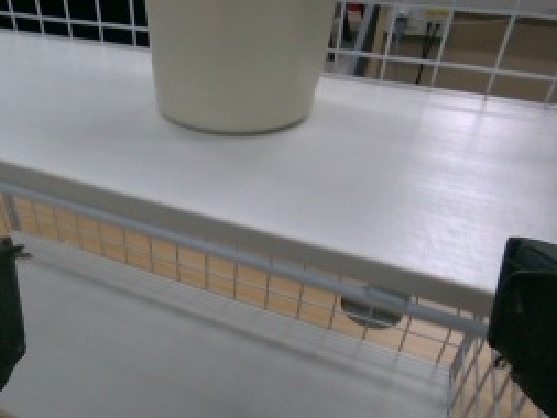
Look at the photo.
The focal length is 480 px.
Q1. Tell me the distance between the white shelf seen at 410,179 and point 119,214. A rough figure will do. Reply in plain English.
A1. Close to 4 inches.

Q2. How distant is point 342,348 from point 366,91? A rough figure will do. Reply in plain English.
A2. Somewhere around 7 inches.

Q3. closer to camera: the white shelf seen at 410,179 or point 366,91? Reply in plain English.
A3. Should be the white shelf seen at 410,179.

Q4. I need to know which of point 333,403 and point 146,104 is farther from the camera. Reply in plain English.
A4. It's point 333,403.

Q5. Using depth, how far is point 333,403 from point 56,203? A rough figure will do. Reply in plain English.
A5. My estimate is 9 inches.

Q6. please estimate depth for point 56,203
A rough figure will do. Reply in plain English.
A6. 6 inches or so.

